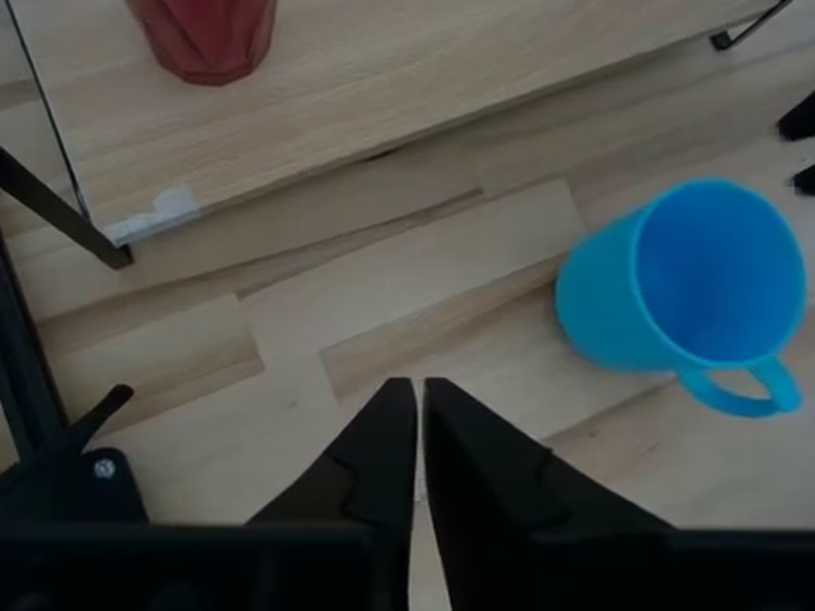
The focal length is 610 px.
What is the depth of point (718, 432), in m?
0.356
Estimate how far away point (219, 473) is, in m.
0.316
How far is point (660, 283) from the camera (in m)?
0.347
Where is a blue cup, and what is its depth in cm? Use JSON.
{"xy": [683, 281], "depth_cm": 33.4}
